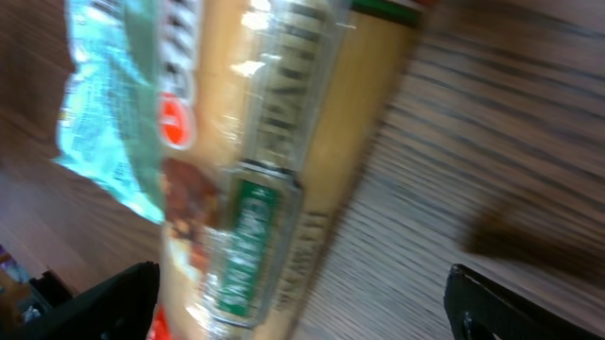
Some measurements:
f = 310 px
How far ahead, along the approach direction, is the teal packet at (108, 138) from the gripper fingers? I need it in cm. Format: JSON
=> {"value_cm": 6.1}
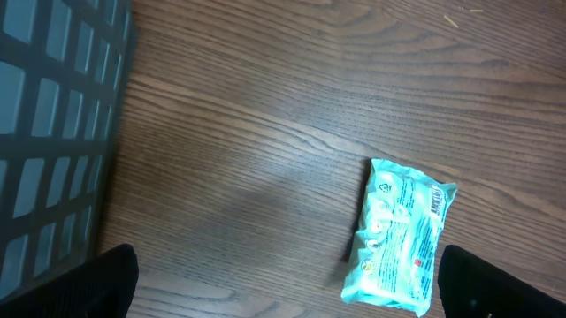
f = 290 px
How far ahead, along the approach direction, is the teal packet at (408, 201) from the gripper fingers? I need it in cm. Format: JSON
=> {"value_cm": 13.8}
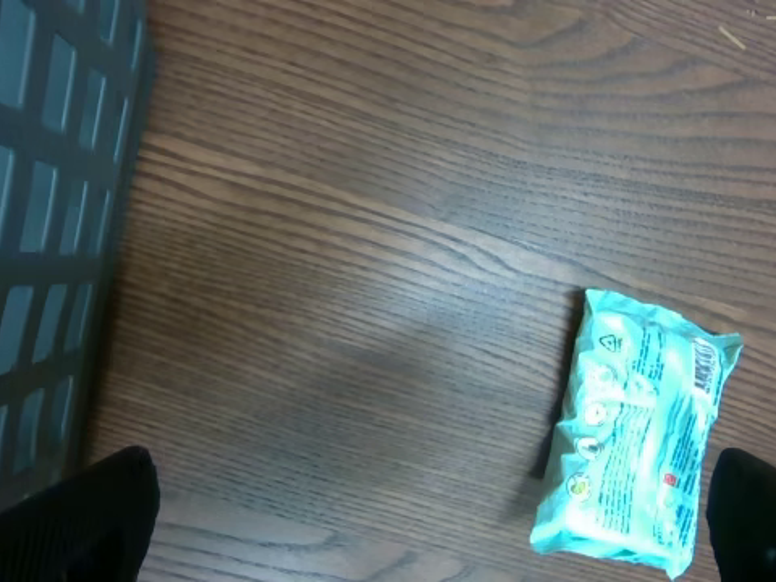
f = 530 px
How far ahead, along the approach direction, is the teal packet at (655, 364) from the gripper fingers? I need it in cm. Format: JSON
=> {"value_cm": 13.9}
